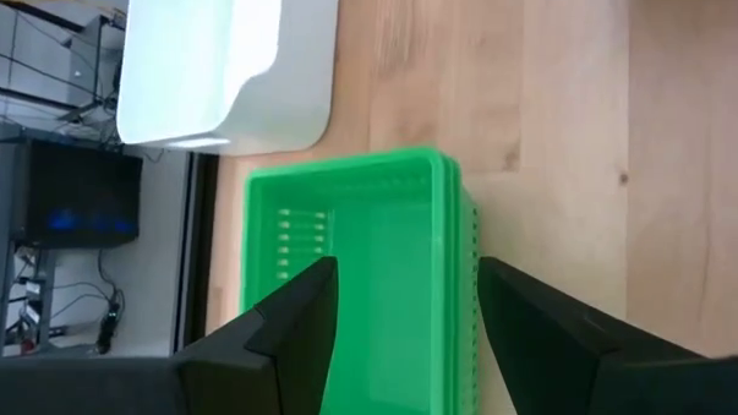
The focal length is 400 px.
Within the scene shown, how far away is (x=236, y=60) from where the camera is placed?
0.34 metres

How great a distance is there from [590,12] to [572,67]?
2.7cm

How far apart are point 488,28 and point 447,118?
5.3 cm

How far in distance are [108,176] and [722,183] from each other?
223.6cm

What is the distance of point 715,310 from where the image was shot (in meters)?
0.15

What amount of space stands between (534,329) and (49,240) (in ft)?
7.07

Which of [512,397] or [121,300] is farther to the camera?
[121,300]

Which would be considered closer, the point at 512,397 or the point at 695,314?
the point at 512,397

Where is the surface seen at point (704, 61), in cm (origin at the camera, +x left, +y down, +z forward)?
(-13.9, -6.0, 16.2)

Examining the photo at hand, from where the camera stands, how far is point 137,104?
27.8cm

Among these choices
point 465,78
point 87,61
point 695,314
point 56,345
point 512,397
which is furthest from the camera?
point 87,61

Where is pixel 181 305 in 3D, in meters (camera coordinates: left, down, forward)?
(0.153, 0.080, 0.324)

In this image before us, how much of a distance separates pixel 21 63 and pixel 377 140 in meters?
3.00

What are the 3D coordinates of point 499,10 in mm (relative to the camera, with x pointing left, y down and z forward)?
(-71, -107, 215)

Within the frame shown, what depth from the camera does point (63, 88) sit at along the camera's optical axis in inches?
93.08

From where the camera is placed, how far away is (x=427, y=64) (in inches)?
9.38

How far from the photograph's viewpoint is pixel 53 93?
2.33 metres

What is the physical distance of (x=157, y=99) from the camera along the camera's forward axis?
0.950ft

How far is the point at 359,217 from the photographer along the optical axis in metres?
0.24

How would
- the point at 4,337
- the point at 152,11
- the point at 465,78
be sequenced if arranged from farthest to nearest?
the point at 4,337 → the point at 152,11 → the point at 465,78

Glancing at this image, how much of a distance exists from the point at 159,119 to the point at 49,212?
6.145 feet

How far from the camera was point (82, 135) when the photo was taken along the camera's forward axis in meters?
2.28

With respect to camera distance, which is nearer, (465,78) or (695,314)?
(695,314)
